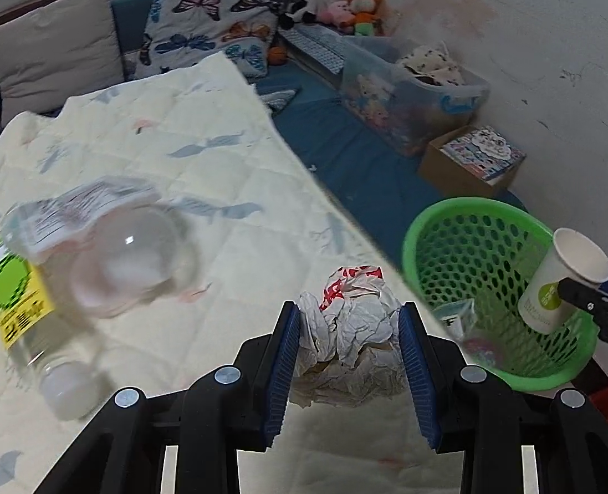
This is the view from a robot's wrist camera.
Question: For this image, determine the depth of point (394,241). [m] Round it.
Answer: around 0.73 m

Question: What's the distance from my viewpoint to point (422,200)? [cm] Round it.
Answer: around 82 cm

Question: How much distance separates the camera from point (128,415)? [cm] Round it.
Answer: around 6 cm

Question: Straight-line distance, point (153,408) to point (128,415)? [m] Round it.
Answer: around 0.01 m

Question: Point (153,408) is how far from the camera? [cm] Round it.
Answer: around 7 cm

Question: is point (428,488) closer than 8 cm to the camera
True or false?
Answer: false

